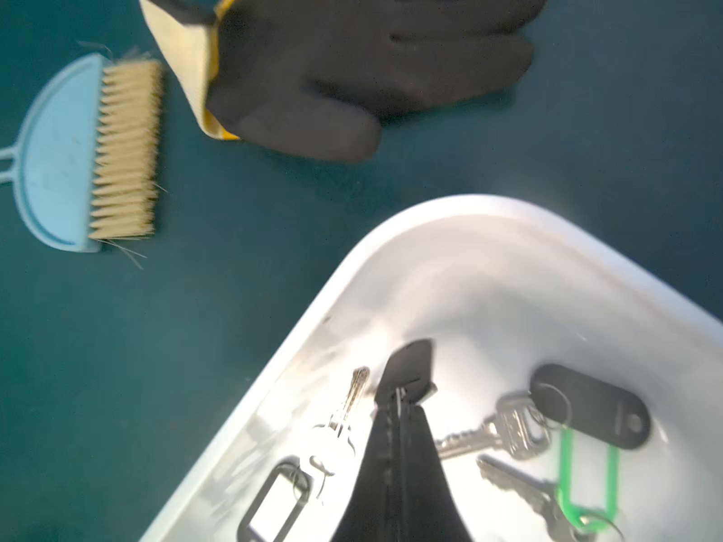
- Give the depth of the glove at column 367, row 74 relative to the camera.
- About 5.6 inches.
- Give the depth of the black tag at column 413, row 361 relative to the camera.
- About 5.4 inches.
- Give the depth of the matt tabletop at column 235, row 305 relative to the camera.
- About 6.9 inches.
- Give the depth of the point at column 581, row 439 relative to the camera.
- About 4.8 inches.
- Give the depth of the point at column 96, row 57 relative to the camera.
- About 8.2 inches.
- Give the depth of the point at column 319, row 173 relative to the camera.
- About 6.7 inches.
